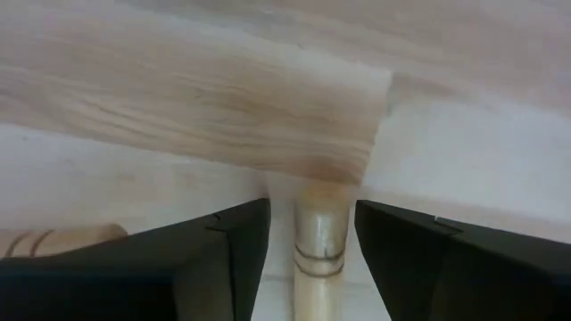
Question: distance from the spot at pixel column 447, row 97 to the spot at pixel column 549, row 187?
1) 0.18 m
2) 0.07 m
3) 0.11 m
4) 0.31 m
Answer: 2)

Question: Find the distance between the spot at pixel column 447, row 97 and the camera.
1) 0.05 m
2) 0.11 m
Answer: 2)

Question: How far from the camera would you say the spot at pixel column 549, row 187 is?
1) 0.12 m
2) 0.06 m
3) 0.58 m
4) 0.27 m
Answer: 1)

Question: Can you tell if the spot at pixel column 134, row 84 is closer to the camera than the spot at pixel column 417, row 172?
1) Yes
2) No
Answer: 1)

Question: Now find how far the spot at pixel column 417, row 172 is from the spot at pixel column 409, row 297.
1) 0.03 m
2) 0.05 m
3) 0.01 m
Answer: 2)

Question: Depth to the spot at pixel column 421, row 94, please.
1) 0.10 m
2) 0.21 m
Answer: 1)

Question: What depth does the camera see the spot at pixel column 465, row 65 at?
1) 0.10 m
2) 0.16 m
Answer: 1)

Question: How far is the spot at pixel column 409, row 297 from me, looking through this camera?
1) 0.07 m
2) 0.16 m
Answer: 1)

